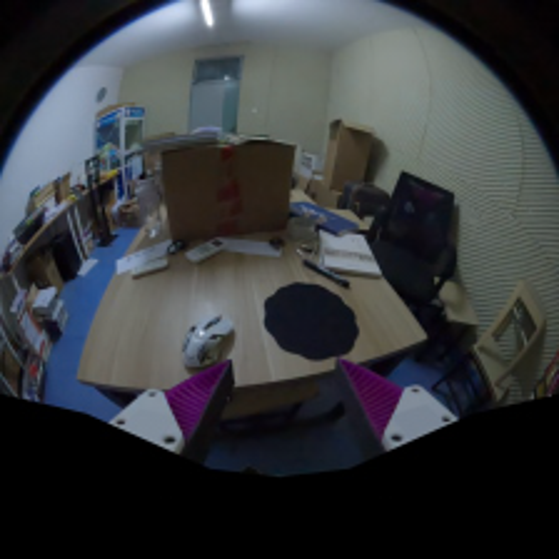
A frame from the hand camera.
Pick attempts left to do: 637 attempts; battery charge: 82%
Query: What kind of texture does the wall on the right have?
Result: It has a ridged, wavy texture.
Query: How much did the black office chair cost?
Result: I can't tell its price from the photo.
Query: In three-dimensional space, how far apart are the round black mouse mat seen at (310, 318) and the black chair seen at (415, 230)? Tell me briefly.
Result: Best guess: 1290 mm.
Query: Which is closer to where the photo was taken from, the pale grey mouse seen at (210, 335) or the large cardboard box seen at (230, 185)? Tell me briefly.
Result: The pale grey mouse, I think.
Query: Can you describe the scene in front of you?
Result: I'm facing a wooden table in a cluttered room with a blue floor. On the table are a mouse, a dark round mat with a wavy edge, an open book or notebook, some papers and a big cardboard box. Shelves full of items line the left side, and a black office chair stands on the right.
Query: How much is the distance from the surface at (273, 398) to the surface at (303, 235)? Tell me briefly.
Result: I get 532 mm.
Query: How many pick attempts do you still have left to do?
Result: 637 attempts
